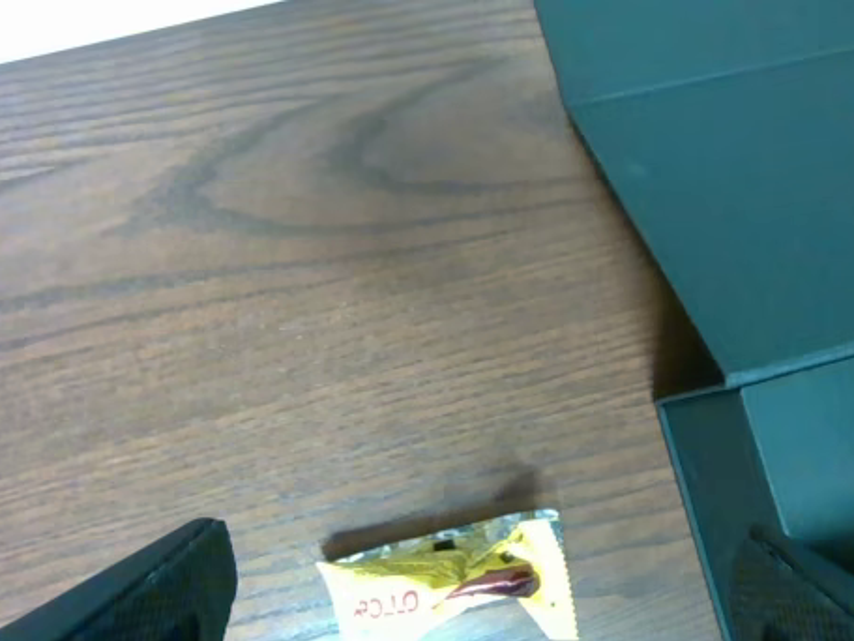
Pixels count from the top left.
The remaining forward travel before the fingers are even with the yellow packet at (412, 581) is 11.1 centimeters.
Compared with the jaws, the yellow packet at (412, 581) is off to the left.
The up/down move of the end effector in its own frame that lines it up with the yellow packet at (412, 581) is 13.0 centimeters down.
